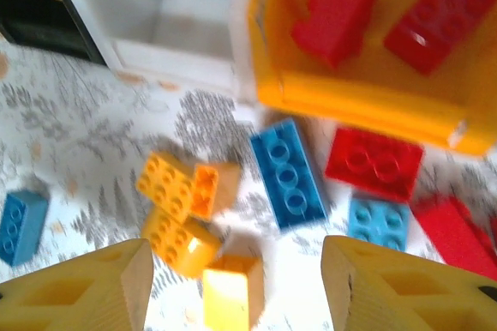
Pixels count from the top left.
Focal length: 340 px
For the blue brick at <26, 207> to reach the location of the orange lego at <185, 245>, what distances along the camera's left/right, up/down and forward/back are needed? (Unit: cm)
15.2 to the right / 1.2 down / 6.0 back
I need to know whether the blue brick at <26, 207> is too wide for fingers that open to 8 cm. Is it? Return a boolean.
False
